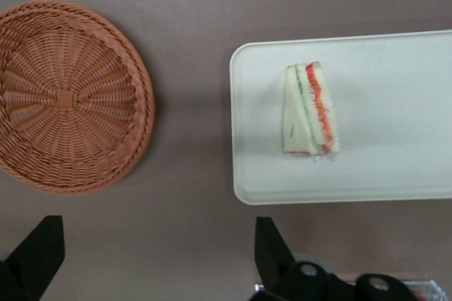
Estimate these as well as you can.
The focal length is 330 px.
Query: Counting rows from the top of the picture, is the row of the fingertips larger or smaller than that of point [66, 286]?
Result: Smaller.
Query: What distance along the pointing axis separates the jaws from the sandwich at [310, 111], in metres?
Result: 0.291 m.
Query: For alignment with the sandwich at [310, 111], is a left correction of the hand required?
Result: No.
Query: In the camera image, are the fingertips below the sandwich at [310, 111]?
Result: Yes.
